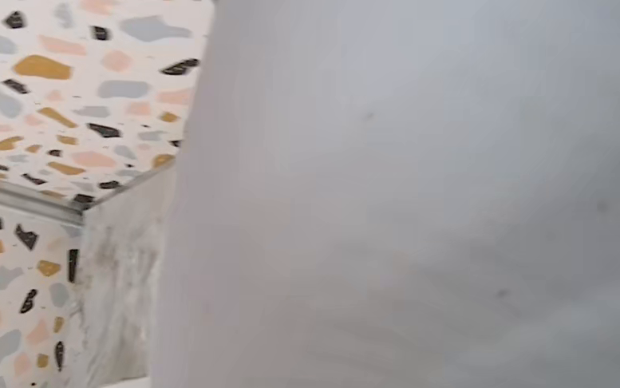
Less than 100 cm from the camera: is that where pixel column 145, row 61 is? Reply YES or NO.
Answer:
YES.
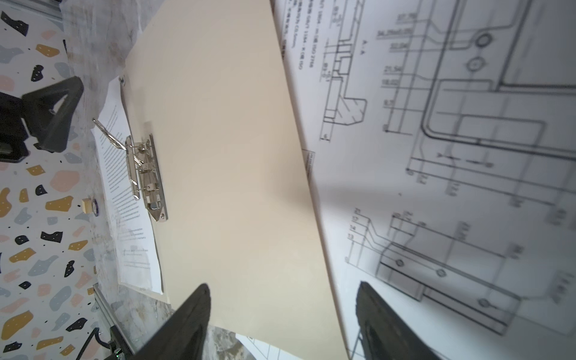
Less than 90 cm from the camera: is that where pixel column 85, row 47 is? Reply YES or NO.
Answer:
YES.
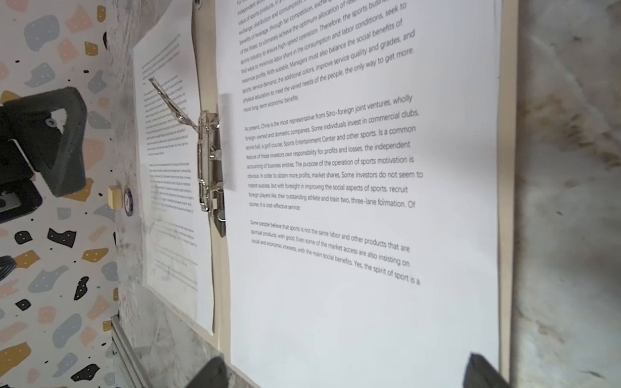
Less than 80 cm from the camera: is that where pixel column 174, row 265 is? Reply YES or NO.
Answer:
YES.
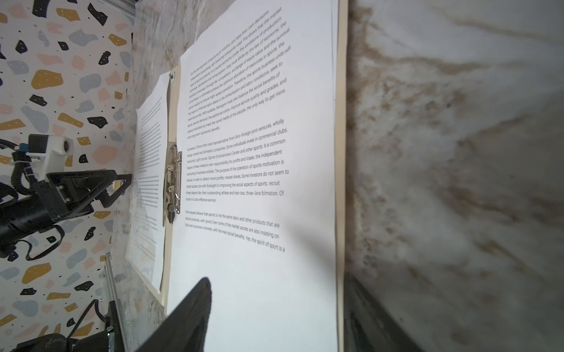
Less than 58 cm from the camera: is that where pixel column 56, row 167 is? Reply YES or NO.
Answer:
YES.
